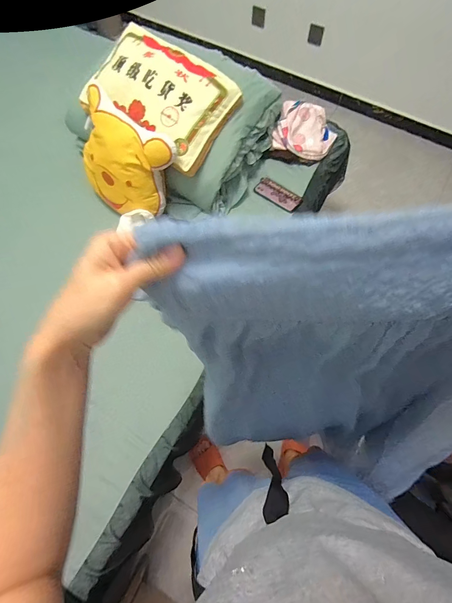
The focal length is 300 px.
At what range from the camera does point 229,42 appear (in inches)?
86.97

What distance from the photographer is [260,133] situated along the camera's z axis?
103.1 centimetres

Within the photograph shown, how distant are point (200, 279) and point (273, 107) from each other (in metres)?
1.049

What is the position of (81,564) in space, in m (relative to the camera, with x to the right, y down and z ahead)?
(-0.331, 0.605, 0.688)

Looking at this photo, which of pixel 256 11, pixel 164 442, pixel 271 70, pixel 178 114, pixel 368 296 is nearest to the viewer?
pixel 368 296

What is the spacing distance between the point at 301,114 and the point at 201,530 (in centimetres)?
128.4

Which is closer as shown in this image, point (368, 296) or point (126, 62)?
point (368, 296)

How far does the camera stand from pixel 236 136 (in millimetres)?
937

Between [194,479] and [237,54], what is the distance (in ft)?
9.103

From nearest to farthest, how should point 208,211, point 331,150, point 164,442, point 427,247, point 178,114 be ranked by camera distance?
1. point 427,247
2. point 164,442
3. point 178,114
4. point 208,211
5. point 331,150

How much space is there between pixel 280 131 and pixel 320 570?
119.2 centimetres

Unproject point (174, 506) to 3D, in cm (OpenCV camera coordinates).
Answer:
(-21.2, 83.8, 122.5)

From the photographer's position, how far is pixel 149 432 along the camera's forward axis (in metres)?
0.787

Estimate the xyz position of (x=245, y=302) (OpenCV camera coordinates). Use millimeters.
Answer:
(17, 1, 267)

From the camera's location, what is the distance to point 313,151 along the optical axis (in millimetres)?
1093

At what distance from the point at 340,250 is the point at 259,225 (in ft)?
0.206

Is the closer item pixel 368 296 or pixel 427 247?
pixel 427 247

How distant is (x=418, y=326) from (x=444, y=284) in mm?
64

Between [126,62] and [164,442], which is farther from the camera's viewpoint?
[126,62]

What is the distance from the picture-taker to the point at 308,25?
1966 millimetres

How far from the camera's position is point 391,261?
22.4 centimetres

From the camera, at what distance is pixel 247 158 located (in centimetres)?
102.0

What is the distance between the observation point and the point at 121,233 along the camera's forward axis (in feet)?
0.757
